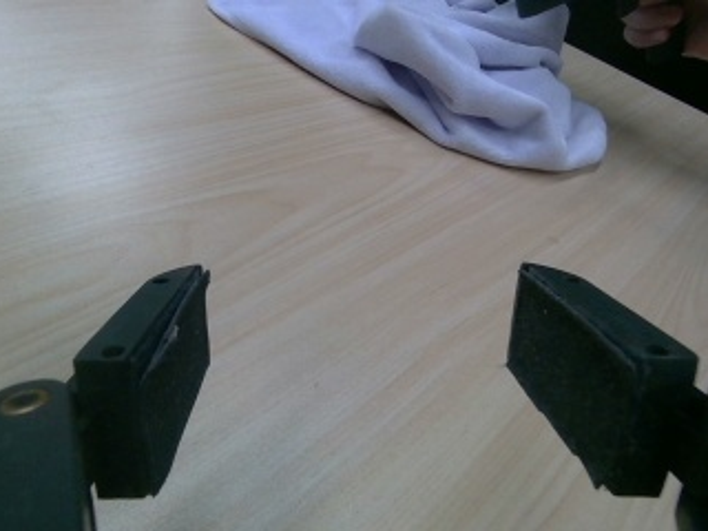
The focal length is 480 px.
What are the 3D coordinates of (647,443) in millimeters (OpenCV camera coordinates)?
(42, 26, 73)

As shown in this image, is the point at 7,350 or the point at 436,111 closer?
the point at 7,350

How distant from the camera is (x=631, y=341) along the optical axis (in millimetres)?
75

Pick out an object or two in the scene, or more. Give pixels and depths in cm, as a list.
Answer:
- towel (465, 67): 31.6 cm

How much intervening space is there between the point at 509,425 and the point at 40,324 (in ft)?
0.58

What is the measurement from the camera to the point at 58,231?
7.30 inches

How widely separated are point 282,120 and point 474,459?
0.22 m

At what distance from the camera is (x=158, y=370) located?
0.230 feet

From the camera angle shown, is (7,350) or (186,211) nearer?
(7,350)

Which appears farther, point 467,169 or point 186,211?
point 467,169

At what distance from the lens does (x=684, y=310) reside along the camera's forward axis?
0.28 m

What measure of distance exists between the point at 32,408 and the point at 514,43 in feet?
1.28

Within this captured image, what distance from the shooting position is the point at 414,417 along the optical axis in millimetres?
180

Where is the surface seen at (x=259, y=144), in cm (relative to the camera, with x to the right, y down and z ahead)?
(-5.3, -6.8, 26.7)

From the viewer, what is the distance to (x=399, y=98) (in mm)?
330

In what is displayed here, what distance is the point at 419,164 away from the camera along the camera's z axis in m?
0.30

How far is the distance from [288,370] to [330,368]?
0.054 ft

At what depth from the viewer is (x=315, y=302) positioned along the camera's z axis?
0.664 feet
